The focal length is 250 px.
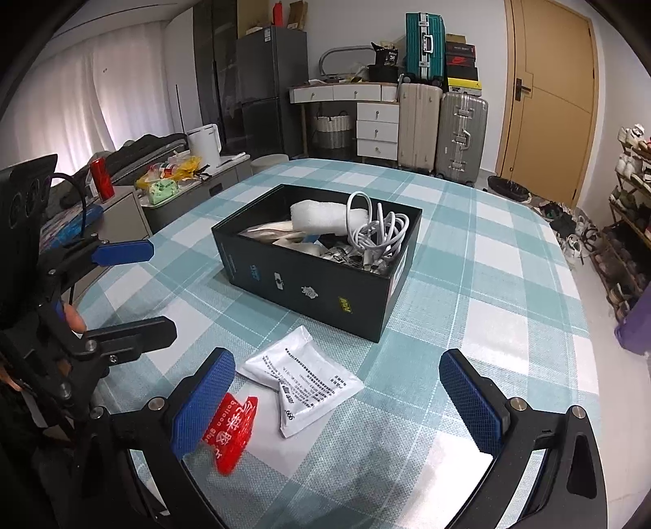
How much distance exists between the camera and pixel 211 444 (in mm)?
128

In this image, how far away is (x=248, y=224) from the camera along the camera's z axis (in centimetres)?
25.7

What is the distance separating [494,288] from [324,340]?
0.666ft

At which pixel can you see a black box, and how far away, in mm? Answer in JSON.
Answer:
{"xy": [326, 285], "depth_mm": 189}

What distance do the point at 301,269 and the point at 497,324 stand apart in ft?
0.649

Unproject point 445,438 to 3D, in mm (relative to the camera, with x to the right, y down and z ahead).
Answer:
(77, 111, 141)

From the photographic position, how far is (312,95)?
5.419ft

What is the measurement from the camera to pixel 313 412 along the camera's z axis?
0.151 metres

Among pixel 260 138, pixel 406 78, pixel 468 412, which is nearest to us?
pixel 468 412

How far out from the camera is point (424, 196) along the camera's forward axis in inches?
17.11

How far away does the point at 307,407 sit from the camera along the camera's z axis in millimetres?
151

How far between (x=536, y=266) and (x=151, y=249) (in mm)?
462

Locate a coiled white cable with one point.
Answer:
(379, 232)

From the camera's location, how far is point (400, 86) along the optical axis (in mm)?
1368

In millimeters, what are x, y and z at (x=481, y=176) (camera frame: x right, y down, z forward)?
(1269, -936, 1807)

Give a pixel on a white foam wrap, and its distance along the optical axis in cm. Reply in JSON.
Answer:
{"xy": [322, 218], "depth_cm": 20.3}

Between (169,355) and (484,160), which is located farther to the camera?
(484,160)

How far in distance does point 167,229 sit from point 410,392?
0.457m

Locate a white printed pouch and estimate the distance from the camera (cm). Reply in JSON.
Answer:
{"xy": [301, 379], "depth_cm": 17.6}

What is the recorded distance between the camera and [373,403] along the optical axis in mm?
167

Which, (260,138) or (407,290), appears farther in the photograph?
(260,138)
